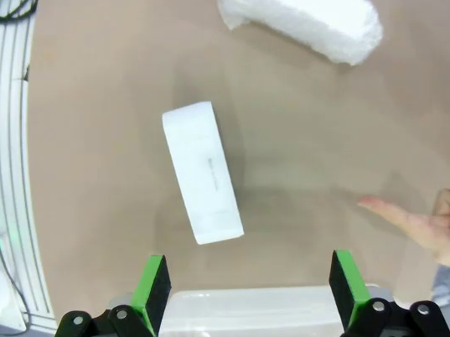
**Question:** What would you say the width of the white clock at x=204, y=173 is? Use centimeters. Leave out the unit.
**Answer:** 4.7

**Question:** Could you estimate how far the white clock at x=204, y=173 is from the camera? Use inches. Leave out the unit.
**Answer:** 10.8

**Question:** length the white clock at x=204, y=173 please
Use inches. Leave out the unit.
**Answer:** 5.2

